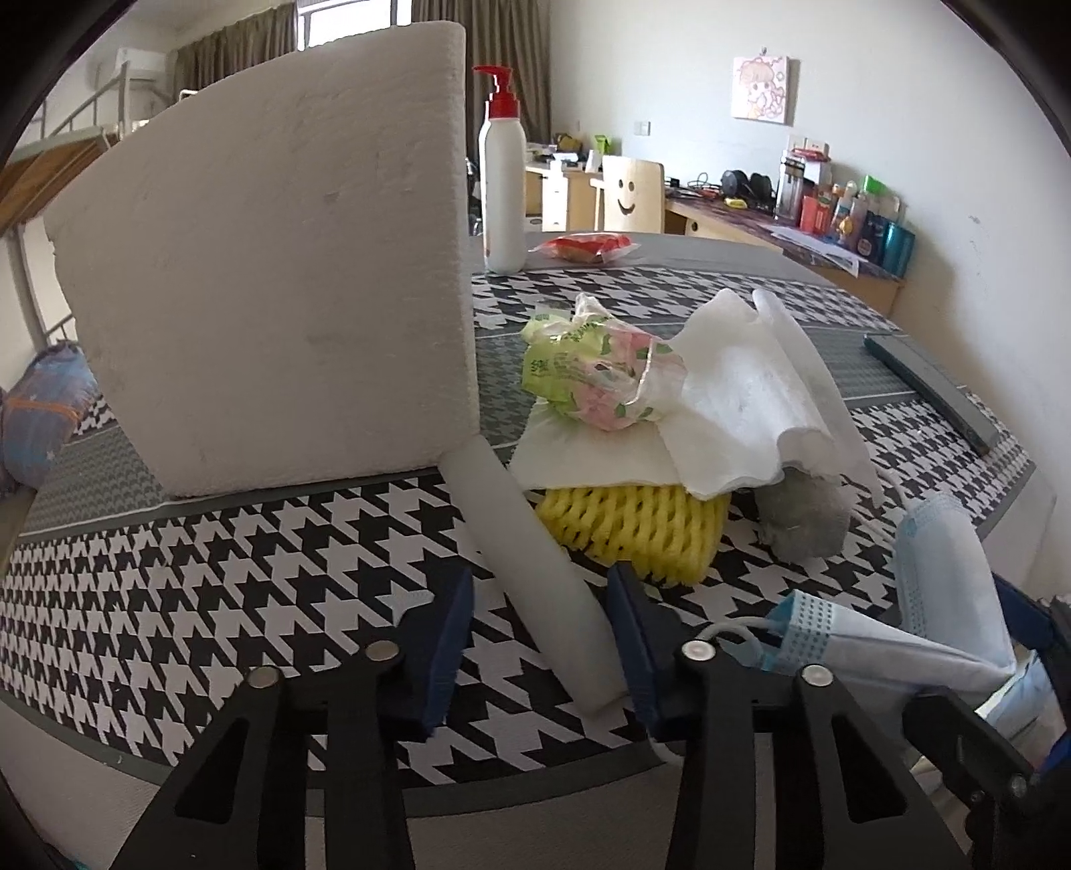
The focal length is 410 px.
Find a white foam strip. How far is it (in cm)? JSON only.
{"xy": [536, 576], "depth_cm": 11.1}
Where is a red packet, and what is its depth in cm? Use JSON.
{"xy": [583, 246], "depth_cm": 34.4}
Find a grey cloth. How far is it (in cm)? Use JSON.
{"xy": [804, 516], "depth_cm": 11.3}
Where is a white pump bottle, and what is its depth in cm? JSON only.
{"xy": [504, 181], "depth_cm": 27.3}
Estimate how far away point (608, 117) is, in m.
1.83
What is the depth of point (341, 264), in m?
0.10
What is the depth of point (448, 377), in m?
0.13
